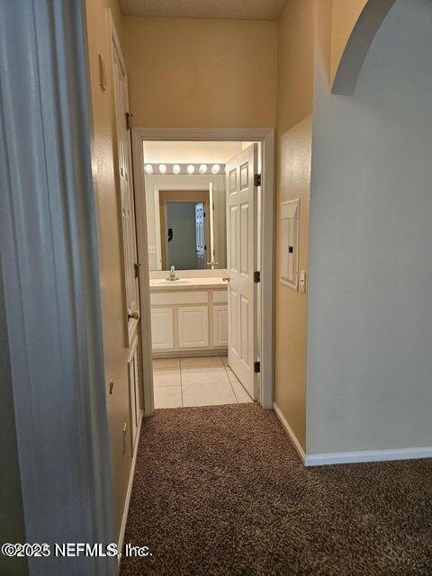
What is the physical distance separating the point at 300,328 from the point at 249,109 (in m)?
1.60

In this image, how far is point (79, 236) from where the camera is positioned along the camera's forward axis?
58 centimetres

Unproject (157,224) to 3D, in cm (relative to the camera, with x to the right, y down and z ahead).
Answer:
(-70, -77, 449)

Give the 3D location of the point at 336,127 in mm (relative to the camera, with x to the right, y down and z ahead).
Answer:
(652, -872, 2020)

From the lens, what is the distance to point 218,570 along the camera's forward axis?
1.57 m

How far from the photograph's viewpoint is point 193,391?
338cm

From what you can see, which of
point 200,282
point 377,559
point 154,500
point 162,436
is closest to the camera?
point 377,559

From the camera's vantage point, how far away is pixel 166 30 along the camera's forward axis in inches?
99.7

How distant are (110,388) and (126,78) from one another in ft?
6.90

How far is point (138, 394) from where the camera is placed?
8.57 ft

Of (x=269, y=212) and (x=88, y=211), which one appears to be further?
(x=269, y=212)

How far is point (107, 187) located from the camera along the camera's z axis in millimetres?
1580

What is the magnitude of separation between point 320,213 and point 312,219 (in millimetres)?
53

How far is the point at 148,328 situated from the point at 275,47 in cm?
223

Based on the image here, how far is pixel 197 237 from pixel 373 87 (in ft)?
9.26

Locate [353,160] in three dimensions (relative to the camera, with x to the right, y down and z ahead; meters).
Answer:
(0.76, -0.70, 2.05)

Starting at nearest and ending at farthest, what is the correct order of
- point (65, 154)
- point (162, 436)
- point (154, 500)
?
point (65, 154) < point (154, 500) < point (162, 436)

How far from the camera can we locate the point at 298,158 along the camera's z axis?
2.25m

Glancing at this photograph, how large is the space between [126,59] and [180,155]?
6.03 feet

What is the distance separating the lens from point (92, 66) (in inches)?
52.6

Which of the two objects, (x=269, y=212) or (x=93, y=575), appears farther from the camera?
(x=269, y=212)

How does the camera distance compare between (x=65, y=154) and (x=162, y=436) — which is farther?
(x=162, y=436)

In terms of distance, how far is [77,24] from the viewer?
0.55 metres
